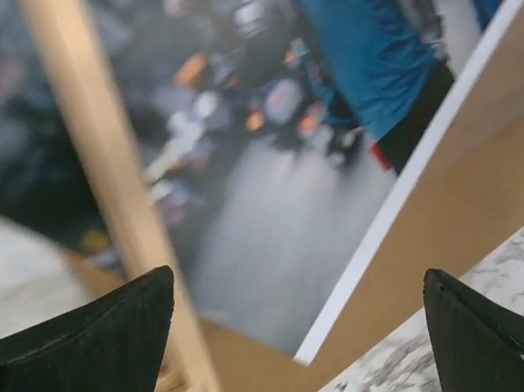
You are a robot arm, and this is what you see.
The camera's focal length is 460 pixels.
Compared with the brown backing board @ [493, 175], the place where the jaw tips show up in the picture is lower.
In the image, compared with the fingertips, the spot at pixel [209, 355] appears lower.
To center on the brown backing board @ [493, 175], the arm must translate right.
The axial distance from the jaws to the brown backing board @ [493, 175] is 19.4 centimeters.
